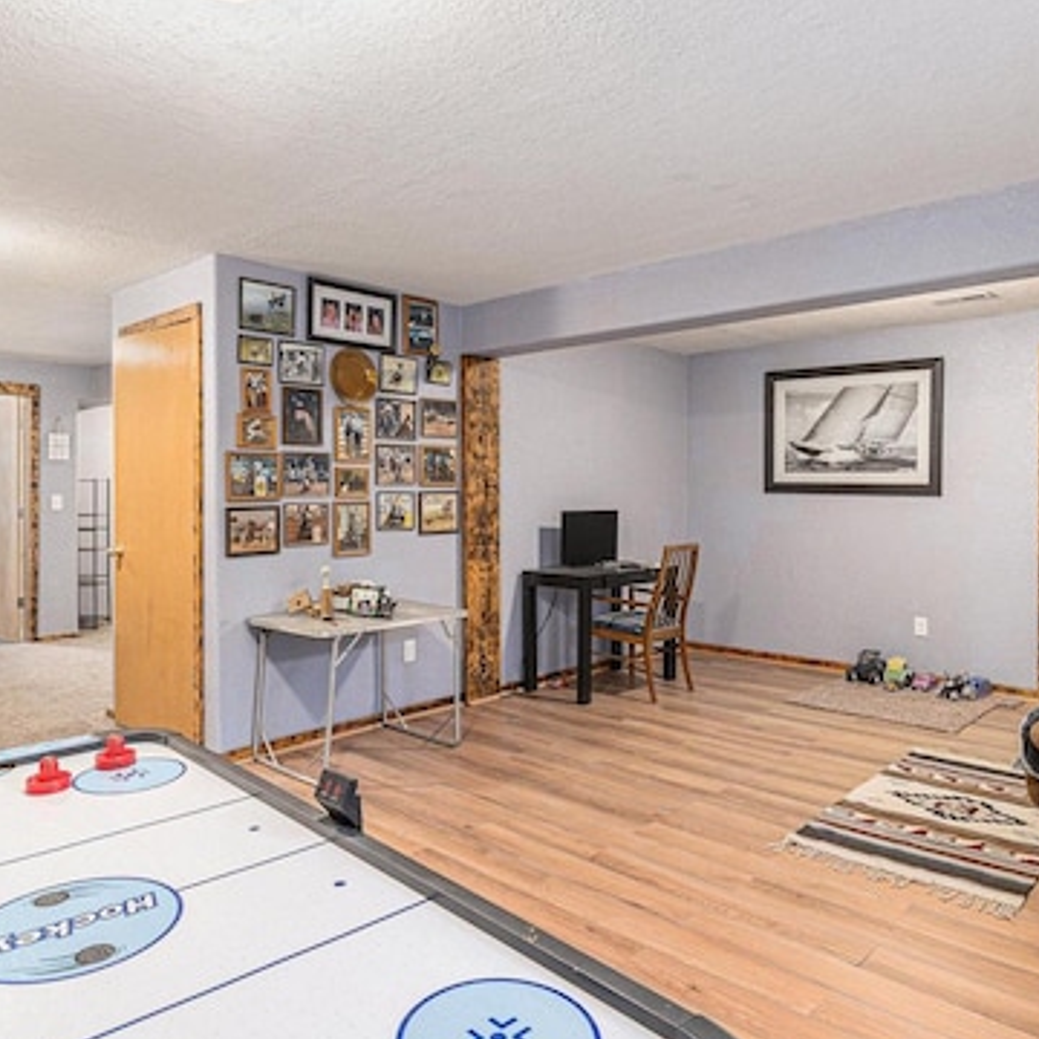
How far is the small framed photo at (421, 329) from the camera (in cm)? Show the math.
Edges: (420, 297), (422, 354)
Actual size: about 31.4 cm
Apparent size = sqrt((422 - 420)^2 + (354 - 297)^2) = 57 px
Focal length: about 900 px
Distance = focal length * actual size / apparent size = 900 * 31.4 / 57 = 495.8 cm
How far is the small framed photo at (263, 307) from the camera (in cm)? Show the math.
Edges: (266, 281), (267, 335)
Actual size: about 25.5 cm
Apparent size = sqrt((267 - 266)^2 + (335 - 281)^2) = 54 px
Distance = focal length * actual size / apparent size = 900 * 25.5 / 54 = 425.0 cm
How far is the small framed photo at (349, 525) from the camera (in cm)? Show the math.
Edges: (351, 501), (351, 557)
Actual size: about 29.1 cm
Apparent size = 557 - 501 = 56 px
Distance = focal length * actual size / apparent size = 900 * 29.1 / 56 = 467.7 cm
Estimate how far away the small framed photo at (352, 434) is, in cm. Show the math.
Edges: (352, 404), (352, 465)
Actual size: about 31.5 cm
Apparent size = 465 - 404 = 61 px
Distance = focal length * actual size / apparent size = 900 * 31.5 / 61 = 464.8 cm
